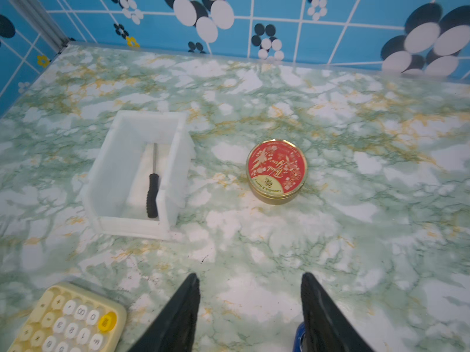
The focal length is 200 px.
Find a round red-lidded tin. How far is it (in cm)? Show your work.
Pixel: (276, 163)
Opposite edges: (268, 140), (286, 202)
Size in the image = sqrt((286 - 268)^2 + (202 - 140)^2) = 65 px
Real size ≈ 10.3 cm
Distance from the camera = focal length * real size / size in the image = 200 * 10.3 / 65 = 31.7 cm
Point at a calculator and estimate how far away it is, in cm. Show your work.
Pixel: (74, 321)
Opposite edges: (28, 317), (126, 317)
Size in the image = 126 - 28 = 98 px
Real size ≈ 12.6 cm
Distance from the camera = focal length * real size / size in the image = 200 * 12.6 / 98 = 25.7 cm
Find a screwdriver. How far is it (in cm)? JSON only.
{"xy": [152, 179], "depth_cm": 34.7}
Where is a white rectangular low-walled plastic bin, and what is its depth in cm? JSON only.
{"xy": [121, 170], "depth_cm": 33.5}
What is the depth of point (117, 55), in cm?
52.8
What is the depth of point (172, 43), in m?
0.533
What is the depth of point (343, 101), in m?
0.425
